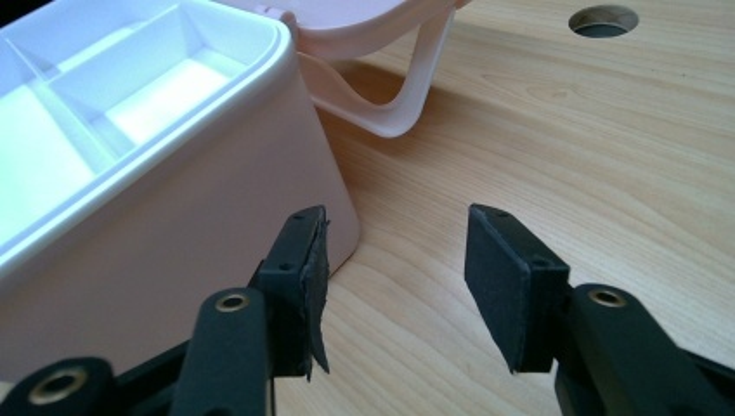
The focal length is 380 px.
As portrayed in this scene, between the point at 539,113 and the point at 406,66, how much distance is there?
0.416 feet

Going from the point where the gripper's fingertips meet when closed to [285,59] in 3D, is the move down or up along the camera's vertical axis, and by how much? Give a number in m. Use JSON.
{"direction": "up", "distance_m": 0.059}

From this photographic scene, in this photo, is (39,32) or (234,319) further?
(39,32)

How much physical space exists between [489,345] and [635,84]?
212 mm

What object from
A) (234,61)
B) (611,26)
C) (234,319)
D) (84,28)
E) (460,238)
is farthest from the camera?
(611,26)

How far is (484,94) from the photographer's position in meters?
0.29

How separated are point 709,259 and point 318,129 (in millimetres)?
197

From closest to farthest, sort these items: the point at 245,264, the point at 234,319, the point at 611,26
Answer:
the point at 234,319 < the point at 245,264 < the point at 611,26

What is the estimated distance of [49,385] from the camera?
5.3 cm

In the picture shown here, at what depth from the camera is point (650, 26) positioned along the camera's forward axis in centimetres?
29.0

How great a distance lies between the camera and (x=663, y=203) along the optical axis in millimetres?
203

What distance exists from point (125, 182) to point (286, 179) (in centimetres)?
6.2

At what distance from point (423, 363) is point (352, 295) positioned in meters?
0.05

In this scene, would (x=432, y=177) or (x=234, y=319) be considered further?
(x=432, y=177)

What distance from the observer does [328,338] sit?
0.20 m

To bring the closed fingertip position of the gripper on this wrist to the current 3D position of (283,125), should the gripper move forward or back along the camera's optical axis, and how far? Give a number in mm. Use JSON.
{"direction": "forward", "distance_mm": 33}

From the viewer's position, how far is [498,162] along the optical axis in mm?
246

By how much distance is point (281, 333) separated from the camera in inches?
2.90

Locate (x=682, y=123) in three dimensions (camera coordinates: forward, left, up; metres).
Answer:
(0.230, -0.194, 0.052)

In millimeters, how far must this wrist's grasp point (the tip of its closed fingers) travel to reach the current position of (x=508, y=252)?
41

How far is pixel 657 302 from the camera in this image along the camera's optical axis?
0.17 meters

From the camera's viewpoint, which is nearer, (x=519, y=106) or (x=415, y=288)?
(x=415, y=288)

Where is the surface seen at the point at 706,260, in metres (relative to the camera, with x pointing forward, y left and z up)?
(0.180, -0.164, -0.026)

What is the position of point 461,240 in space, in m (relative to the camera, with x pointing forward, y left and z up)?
(0.218, -0.055, -0.019)

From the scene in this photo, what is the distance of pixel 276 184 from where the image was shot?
0.16m

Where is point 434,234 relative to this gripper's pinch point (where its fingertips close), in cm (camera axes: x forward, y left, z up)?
(11.2, -3.1, -1.0)

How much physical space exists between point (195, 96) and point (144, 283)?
3.66 inches
